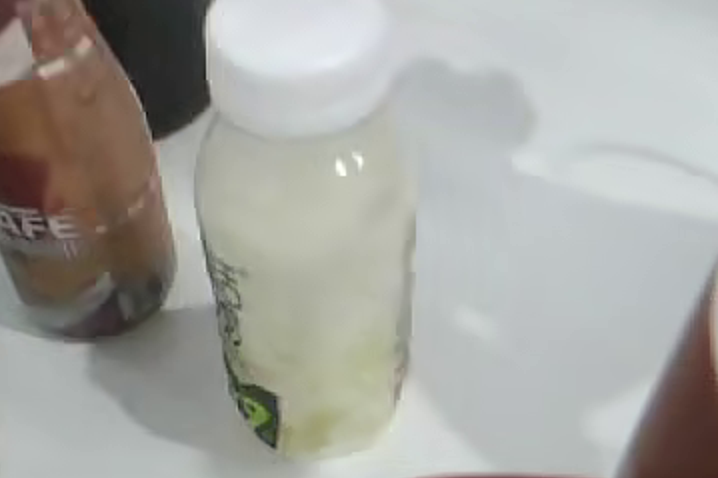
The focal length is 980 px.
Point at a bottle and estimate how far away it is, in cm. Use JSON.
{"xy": [309, 195], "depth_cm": 21.6}
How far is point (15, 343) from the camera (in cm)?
33.5
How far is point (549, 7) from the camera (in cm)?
43.7
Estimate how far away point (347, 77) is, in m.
0.20
